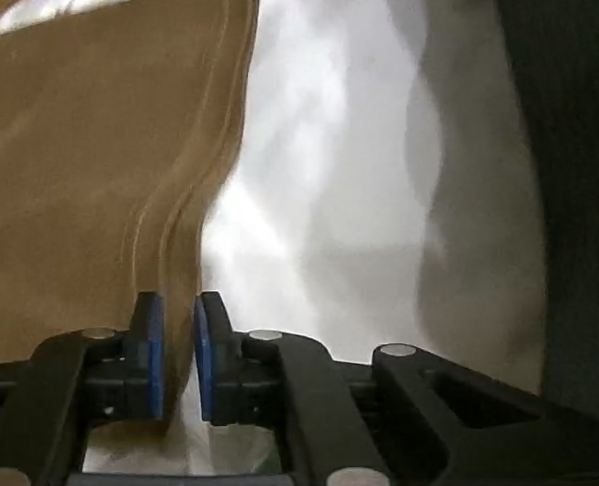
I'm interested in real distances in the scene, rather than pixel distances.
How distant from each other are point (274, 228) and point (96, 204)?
2.71 inches

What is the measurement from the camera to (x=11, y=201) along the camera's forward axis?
225 millimetres

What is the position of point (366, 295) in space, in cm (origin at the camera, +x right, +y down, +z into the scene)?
(1.9, 1.5, 17.1)

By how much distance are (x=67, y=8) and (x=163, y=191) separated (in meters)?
0.146

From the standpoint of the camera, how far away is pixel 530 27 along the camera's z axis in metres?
0.100

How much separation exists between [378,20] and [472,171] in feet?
0.233

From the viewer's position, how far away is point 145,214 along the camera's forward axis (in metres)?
0.202

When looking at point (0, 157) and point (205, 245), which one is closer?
point (205, 245)

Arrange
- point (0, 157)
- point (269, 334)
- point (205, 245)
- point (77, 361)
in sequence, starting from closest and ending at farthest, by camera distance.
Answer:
point (77, 361)
point (269, 334)
point (205, 245)
point (0, 157)

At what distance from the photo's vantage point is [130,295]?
187mm

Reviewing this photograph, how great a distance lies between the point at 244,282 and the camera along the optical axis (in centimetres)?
18.3

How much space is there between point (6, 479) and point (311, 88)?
17.6 centimetres

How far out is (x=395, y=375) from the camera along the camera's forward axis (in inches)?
3.44

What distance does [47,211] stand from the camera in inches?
8.55

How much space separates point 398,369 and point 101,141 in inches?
6.87

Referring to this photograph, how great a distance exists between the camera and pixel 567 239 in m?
0.101

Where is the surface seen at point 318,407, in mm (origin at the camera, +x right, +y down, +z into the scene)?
(3, 22, 79)

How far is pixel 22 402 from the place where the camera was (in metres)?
0.072

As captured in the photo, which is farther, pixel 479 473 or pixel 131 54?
pixel 131 54

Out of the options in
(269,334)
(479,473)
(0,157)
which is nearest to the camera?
(479,473)

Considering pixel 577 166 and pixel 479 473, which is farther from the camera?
pixel 577 166

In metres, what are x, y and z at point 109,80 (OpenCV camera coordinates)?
(-0.078, -0.068, 0.240)

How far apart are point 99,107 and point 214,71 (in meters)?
0.051
